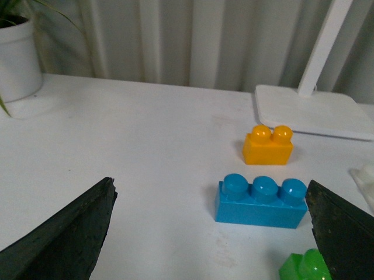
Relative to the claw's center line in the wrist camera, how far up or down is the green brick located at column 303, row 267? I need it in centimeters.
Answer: down: 11.5 cm
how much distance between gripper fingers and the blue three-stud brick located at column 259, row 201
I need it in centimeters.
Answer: 17.0 cm
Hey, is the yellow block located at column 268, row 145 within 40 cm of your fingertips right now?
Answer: yes
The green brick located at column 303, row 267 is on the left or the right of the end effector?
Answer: right
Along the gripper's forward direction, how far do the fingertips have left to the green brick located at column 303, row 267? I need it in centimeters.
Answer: 3.3 cm
